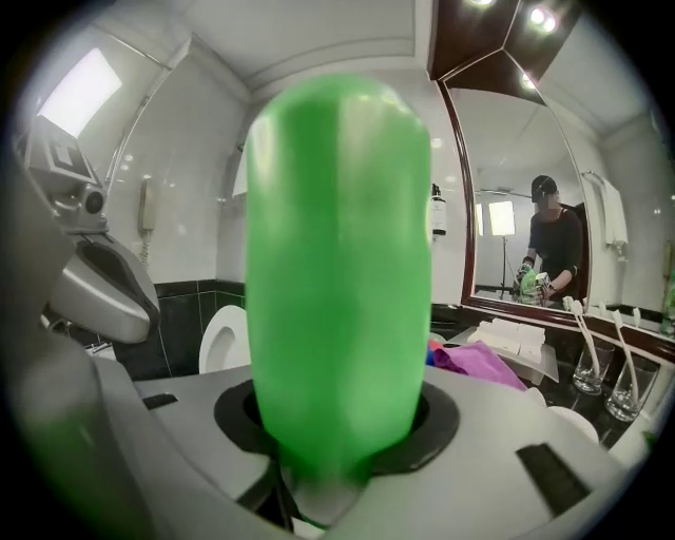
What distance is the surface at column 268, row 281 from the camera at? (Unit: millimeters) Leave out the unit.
47
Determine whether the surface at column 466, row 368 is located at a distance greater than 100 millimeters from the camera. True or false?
true
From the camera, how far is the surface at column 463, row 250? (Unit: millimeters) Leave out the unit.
452
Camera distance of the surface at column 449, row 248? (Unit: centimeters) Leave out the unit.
46.6
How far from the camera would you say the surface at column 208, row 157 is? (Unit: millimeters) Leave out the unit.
597
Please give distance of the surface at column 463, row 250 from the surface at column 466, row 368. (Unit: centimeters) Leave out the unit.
40.6
